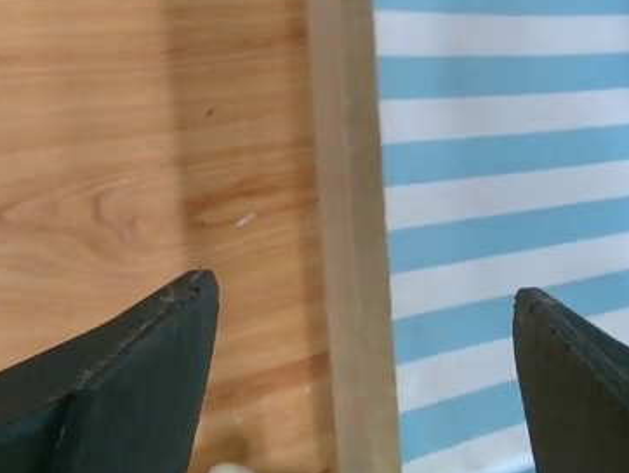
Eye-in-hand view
Can you tell if the mattress seen at x=615, y=133 is more than 70 cm away from the camera? (Y/N) -> N
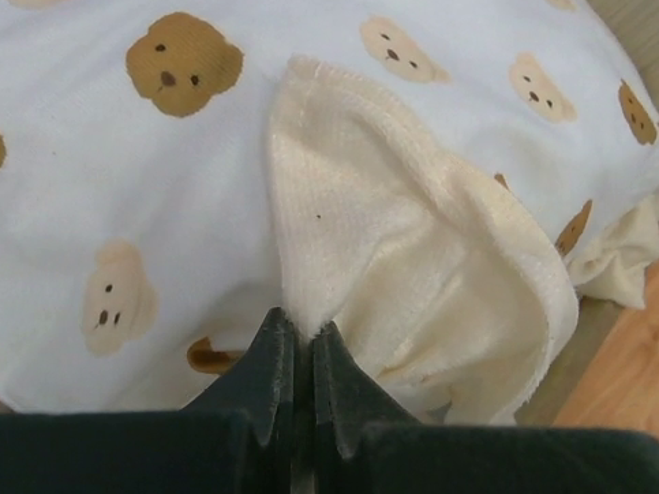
Can you tell if the surface at x=542, y=329 is more than 30 cm away from the camera? (Y/N) -> N
